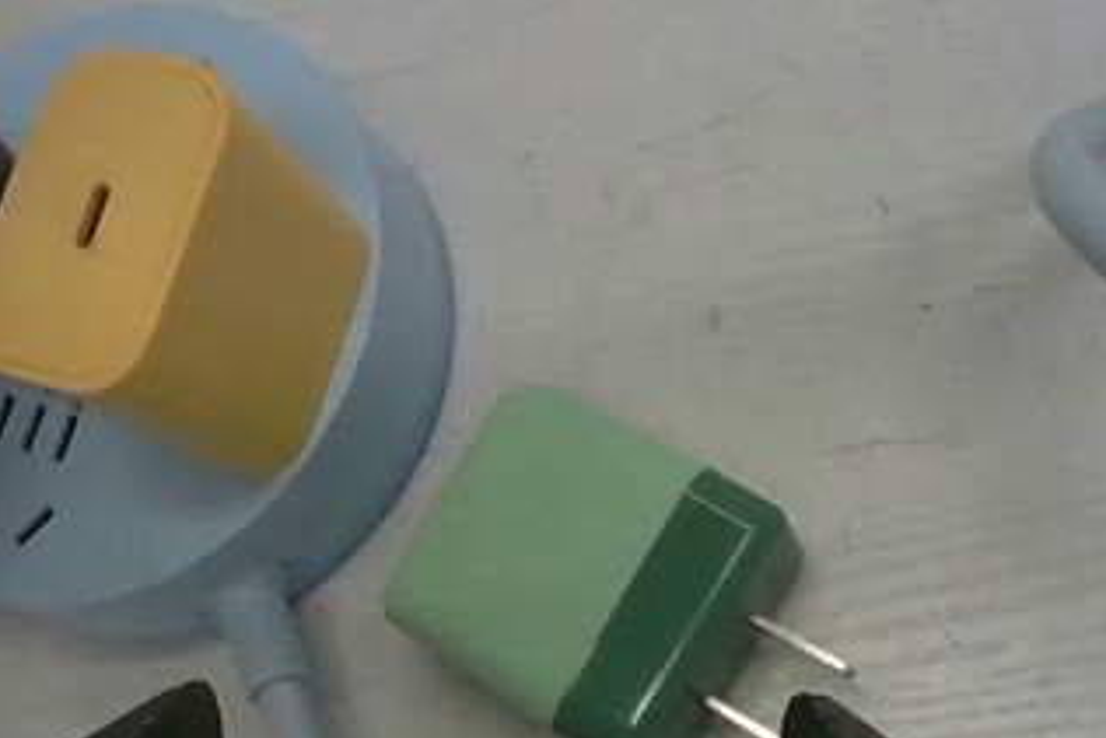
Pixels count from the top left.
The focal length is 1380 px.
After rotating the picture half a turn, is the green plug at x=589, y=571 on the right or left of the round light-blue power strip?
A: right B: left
B
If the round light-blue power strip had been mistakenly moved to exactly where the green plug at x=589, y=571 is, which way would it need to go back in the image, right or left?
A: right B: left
B
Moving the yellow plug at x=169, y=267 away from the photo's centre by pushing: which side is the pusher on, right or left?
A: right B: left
A
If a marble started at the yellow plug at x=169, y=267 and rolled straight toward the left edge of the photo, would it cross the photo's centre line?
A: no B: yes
A
